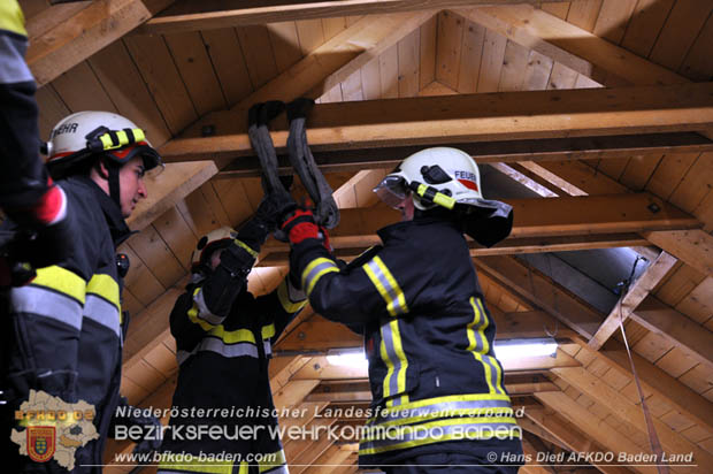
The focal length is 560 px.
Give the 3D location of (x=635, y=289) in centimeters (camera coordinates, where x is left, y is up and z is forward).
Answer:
(-190, -36, 385)

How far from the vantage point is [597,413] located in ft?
19.2

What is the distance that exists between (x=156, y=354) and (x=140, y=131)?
2.35m

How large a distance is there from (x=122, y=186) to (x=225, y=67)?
0.93 metres

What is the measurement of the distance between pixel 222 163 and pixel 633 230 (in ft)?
7.55

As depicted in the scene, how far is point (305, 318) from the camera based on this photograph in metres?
5.24

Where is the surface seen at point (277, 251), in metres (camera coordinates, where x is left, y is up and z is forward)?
(0.52, -0.09, 3.70)

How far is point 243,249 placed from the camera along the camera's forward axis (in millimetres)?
2213

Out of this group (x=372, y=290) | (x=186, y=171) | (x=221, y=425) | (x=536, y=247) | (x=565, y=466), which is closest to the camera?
(x=372, y=290)

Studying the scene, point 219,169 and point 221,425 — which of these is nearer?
point 221,425

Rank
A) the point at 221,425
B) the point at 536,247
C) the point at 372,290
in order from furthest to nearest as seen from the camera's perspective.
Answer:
the point at 536,247 > the point at 221,425 > the point at 372,290

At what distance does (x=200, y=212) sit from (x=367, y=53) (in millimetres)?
1276

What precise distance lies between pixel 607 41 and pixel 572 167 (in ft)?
3.79

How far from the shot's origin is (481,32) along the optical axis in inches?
126

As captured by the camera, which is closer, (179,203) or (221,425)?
(221,425)

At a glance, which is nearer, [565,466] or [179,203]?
[179,203]

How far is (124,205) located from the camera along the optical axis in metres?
1.86

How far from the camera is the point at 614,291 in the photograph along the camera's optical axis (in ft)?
14.1

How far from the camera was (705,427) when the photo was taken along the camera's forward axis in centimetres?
428

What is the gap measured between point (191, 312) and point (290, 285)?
421 millimetres

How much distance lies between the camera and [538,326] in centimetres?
500

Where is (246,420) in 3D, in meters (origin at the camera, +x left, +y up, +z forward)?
(0.42, -0.70, 2.16)

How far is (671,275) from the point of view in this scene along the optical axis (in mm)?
3805
